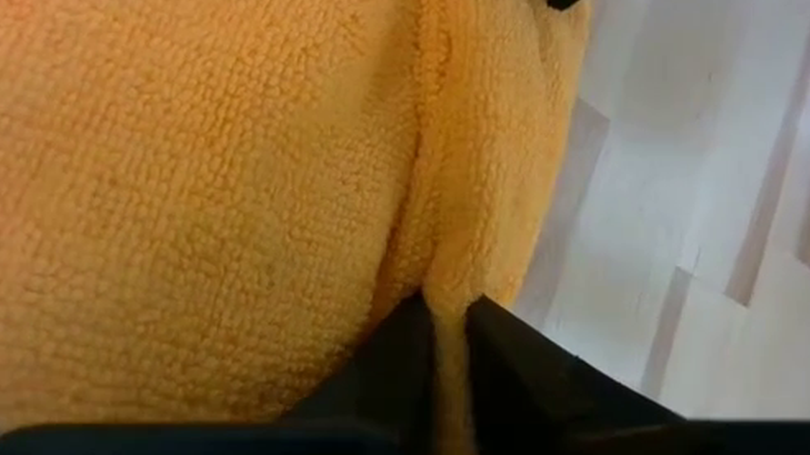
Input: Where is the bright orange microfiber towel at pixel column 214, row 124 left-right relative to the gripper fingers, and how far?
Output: left by 39 millimetres
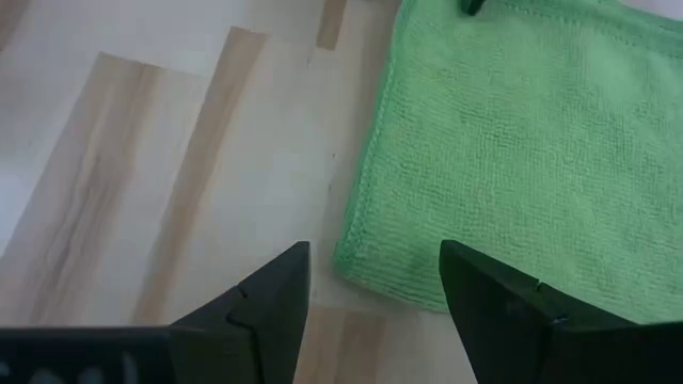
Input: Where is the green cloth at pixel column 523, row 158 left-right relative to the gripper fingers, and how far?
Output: right by 63 millimetres
